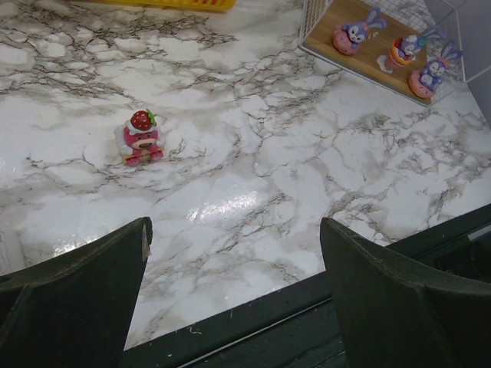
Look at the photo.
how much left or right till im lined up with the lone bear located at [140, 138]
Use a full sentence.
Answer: To line the gripper up with the lone bear located at [140, 138], it needs to move 10.9 cm left.
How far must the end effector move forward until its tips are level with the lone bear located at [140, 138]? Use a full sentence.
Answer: The fingertips would come level with the lone bear located at [140, 138] after a forward move of 16.6 cm.
